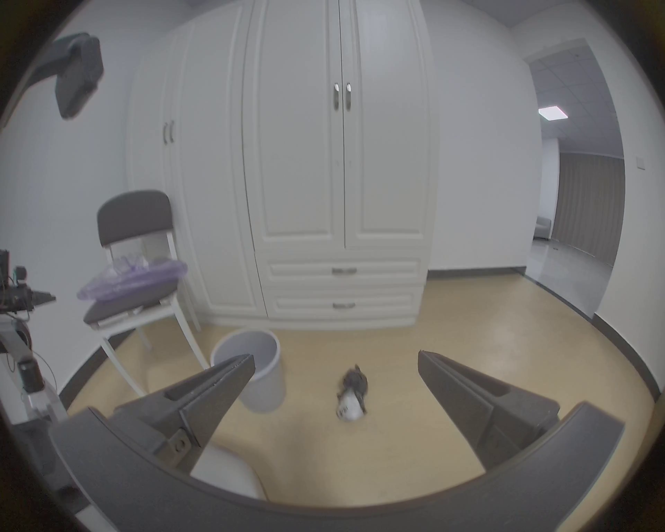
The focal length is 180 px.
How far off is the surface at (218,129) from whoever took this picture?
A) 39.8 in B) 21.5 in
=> B) 21.5 in
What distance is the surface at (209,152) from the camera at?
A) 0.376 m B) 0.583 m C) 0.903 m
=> B) 0.583 m
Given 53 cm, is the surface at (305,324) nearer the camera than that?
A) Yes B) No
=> B) No
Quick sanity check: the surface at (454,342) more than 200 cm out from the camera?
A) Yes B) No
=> B) No
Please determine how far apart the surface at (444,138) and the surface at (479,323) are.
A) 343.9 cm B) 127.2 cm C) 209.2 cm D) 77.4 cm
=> B) 127.2 cm
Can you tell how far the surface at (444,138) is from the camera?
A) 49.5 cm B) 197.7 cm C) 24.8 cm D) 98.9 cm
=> D) 98.9 cm
